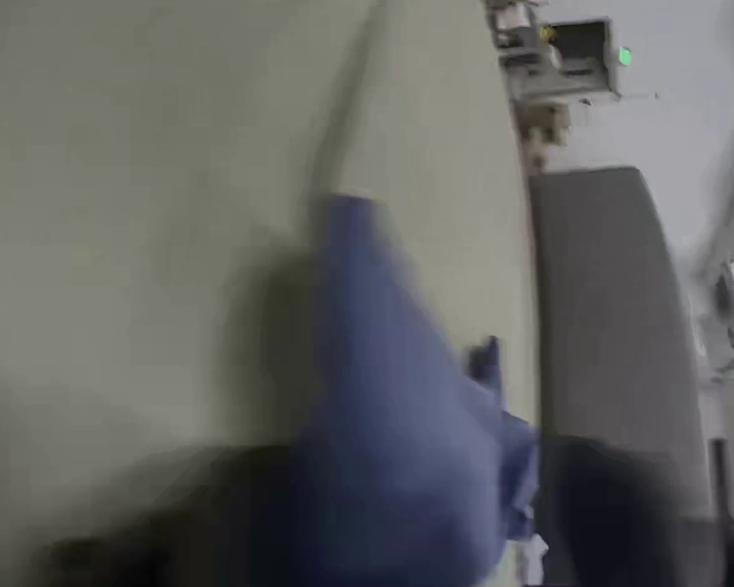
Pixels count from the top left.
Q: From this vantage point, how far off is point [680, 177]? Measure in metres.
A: 5.30
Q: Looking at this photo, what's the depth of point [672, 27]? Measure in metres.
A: 2.97
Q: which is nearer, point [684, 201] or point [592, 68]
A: point [592, 68]
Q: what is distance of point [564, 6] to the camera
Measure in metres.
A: 3.56
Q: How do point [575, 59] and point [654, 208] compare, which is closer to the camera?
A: point [654, 208]
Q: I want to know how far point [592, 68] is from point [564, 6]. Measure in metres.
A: 1.66
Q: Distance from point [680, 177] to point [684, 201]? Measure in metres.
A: 0.86
